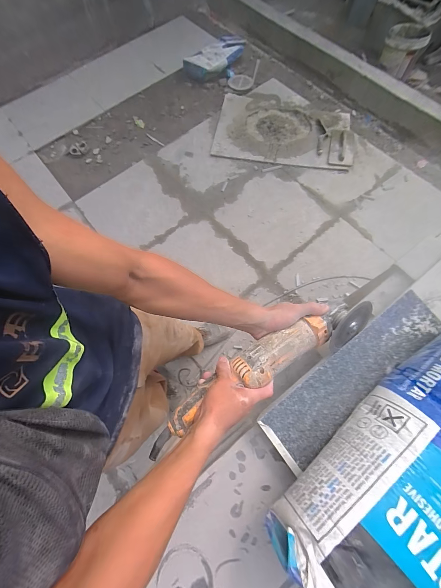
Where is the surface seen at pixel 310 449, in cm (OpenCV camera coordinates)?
(15.0, 26.0, 42.8)

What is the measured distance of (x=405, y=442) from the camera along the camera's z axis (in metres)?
0.344

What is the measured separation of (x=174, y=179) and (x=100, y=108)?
100.6 centimetres

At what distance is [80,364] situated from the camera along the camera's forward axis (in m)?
0.326

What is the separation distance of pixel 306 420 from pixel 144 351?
1.176ft

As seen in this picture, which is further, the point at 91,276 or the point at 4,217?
the point at 91,276

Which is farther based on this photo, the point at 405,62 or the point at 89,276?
the point at 405,62

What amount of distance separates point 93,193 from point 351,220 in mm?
1570

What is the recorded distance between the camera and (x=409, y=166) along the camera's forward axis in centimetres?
151.3

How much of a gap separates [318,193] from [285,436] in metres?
1.401

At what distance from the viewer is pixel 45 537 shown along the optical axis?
21.2cm

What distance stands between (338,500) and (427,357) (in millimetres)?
264

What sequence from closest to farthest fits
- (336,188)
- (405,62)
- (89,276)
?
1. (89,276)
2. (336,188)
3. (405,62)

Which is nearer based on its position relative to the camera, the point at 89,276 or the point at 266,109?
the point at 89,276

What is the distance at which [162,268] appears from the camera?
1.182ft

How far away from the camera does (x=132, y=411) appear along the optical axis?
537 mm

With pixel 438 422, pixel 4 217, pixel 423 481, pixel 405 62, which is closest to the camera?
pixel 4 217

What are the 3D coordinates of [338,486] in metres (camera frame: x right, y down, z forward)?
(0.153, 0.249, 0.332)

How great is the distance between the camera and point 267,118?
1.514m

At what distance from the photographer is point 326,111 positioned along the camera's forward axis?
61.33 inches

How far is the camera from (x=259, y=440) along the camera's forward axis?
465 mm

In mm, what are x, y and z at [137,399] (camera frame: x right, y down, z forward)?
(-190, 239, 570)

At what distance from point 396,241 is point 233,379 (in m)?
1.374
